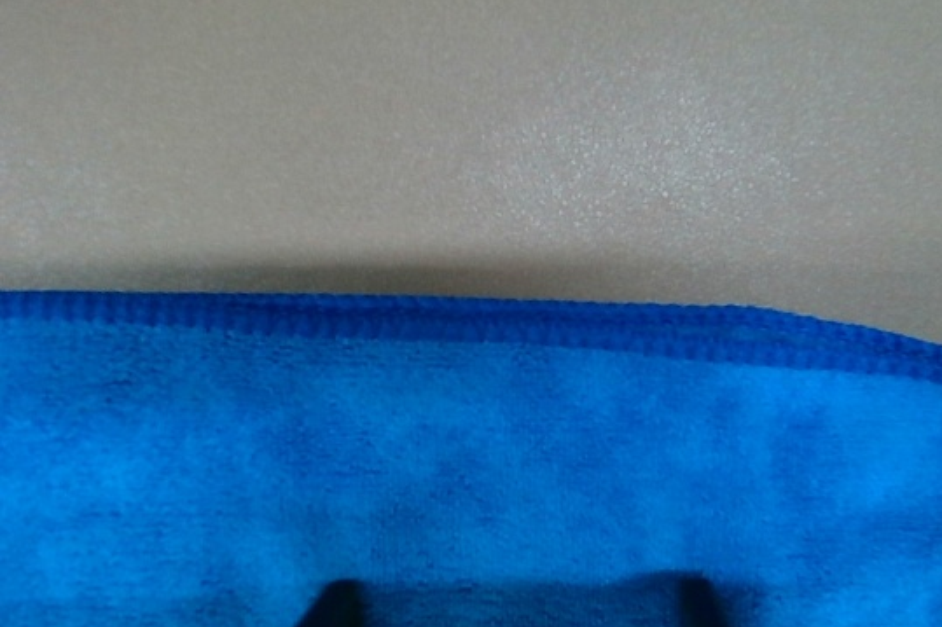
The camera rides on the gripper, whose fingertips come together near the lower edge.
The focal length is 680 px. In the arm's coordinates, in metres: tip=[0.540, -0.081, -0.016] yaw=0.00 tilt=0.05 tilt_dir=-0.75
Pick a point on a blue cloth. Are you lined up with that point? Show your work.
Blue cloth: at (518, 468)
Where the gripper would land: (519, 605)
Error right in the image ≈ 0.001 m
Error up in the image ≈ 0.041 m
Image right, in the arm's axes = (cos(yaw), sin(yaw)) = (cos(0.00), sin(0.00)) = (1.000, 0.000)
Image up, in the arm's axes = (-sin(yaw), cos(yaw)) = (0.000, 1.000)
Move = error right × image right + error up × image up = 0.001 × (1.000, 0.000) + 0.041 × (0.000, 1.000) = (0.001, 0.041) m
New position = tip + move = (0.540, -0.081) + (0.001, 0.041) = (0.541, -0.040) m
Distance to move = √(0.001² + 0.041²) = 0.041 m
Lined up (within 0.02 m)? 0.041 ≥ 0.02, so no
